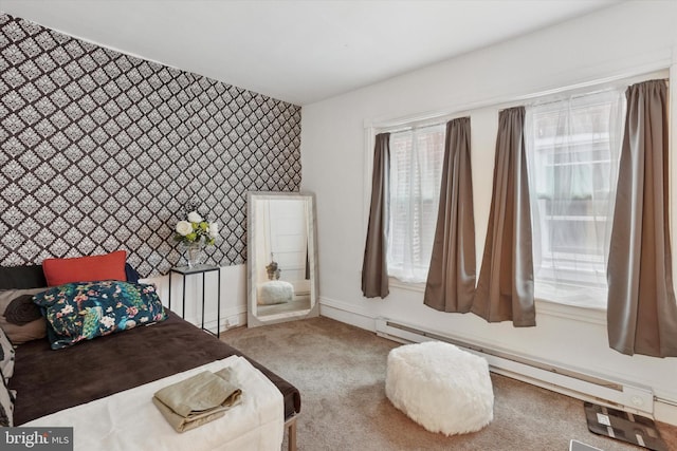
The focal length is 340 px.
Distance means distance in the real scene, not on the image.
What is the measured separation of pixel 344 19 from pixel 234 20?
0.75m

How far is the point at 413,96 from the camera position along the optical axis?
3098 millimetres

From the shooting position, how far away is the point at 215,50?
2.71 meters

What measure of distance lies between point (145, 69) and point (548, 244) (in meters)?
3.52

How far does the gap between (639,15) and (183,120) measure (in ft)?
11.3

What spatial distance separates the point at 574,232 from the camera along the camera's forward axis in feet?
7.55

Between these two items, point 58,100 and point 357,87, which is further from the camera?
point 357,87

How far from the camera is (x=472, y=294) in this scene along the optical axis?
272 cm

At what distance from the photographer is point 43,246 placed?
2.42m

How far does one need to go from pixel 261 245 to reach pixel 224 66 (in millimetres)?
1775

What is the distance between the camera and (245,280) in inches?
144

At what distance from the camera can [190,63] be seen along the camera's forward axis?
297cm

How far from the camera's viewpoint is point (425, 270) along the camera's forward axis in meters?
3.10

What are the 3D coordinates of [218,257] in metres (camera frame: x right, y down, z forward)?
(-1.23, 0.32, 3.44)

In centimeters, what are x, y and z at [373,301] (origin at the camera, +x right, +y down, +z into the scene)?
(37, 79, 348)

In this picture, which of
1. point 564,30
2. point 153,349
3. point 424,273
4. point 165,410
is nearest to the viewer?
point 165,410

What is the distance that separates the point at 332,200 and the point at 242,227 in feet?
3.42

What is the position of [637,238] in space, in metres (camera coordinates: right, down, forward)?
(1.79, 0.08, 2.01)

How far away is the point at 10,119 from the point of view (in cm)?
228

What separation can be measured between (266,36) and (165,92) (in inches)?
45.4

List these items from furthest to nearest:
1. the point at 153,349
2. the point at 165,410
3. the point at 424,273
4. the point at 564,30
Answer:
the point at 424,273
the point at 564,30
the point at 153,349
the point at 165,410

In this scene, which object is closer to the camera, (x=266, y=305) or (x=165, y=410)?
(x=165, y=410)
